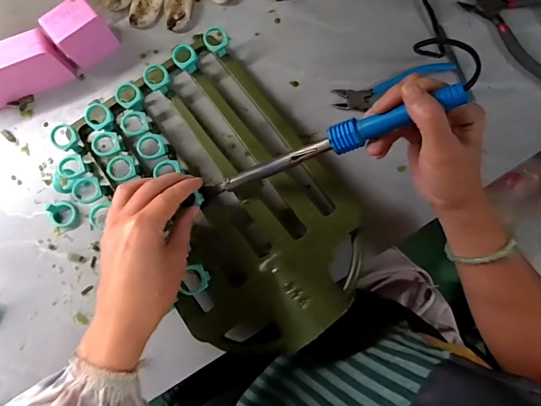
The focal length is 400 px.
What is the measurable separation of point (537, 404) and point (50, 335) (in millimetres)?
428

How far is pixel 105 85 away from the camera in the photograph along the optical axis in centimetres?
46.4

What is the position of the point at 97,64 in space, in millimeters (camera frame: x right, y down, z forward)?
(-208, -168, 463)

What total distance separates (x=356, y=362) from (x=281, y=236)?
12.8 centimetres

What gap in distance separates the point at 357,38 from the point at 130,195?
1.050 ft

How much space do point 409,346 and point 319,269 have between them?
0.326 ft

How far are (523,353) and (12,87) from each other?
0.581 meters

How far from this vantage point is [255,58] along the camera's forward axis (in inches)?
18.25

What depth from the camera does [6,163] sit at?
451mm

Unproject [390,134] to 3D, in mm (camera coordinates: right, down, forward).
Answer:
(104, -61, 339)

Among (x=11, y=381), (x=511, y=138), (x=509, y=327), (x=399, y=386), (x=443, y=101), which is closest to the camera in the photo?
(x=443, y=101)

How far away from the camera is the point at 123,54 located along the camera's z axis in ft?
1.526

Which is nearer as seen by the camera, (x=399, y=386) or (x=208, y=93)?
(x=399, y=386)

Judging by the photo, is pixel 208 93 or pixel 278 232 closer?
pixel 278 232

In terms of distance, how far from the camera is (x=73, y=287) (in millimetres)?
438

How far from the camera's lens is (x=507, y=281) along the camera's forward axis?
36.7 cm

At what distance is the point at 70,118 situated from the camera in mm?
463

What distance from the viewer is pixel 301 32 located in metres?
0.468

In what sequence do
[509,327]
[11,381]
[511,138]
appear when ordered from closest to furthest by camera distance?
[509,327], [11,381], [511,138]

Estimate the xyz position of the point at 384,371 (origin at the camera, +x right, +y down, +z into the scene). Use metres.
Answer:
(0.092, 0.134, 0.345)

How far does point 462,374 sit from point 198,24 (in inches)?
17.40

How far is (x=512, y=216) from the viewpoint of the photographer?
0.833 m

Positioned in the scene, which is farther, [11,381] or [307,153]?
[11,381]
